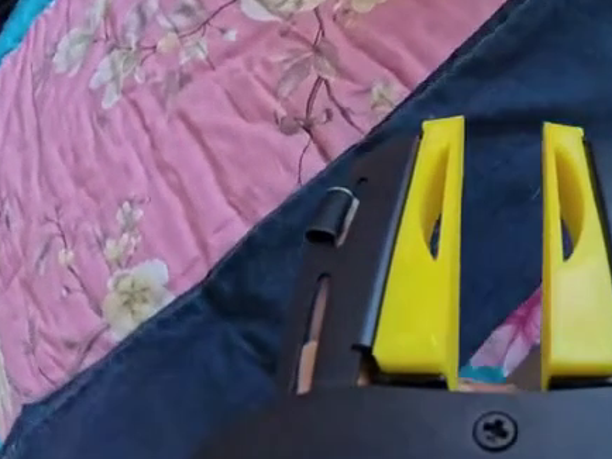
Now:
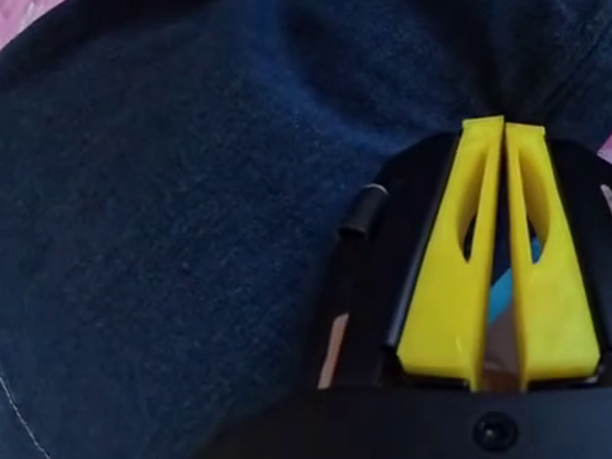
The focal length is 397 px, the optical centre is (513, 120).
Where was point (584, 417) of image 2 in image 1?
on the gripper
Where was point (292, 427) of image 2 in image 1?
on the gripper
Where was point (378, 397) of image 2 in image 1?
on the gripper
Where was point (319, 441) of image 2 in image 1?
on the gripper
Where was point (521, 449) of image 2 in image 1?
on the gripper
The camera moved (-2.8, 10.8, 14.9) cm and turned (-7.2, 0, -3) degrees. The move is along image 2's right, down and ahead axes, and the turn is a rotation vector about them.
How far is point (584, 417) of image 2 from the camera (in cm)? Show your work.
In image 1: it moves with the camera, so can't triangulate
Depth: about 4.7 cm
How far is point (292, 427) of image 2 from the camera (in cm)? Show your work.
In image 1: it moves with the camera, so can't triangulate
Depth: about 4.2 cm
